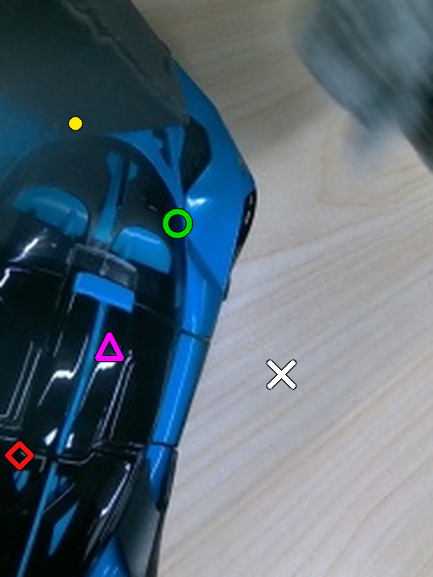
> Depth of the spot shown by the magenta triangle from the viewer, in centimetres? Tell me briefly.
The depth is 8.6 cm.
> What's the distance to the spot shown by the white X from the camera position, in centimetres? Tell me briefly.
Estimated at 15.5 cm.
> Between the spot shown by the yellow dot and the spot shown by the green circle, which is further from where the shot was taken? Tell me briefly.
It would be the spot shown by the green circle.
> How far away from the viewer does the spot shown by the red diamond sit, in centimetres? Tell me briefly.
It's 7.8 cm away.
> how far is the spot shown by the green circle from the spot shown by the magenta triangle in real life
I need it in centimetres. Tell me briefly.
Straight line: 3.5 cm.
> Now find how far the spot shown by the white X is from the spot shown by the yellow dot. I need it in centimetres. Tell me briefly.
I get 9.7 cm.
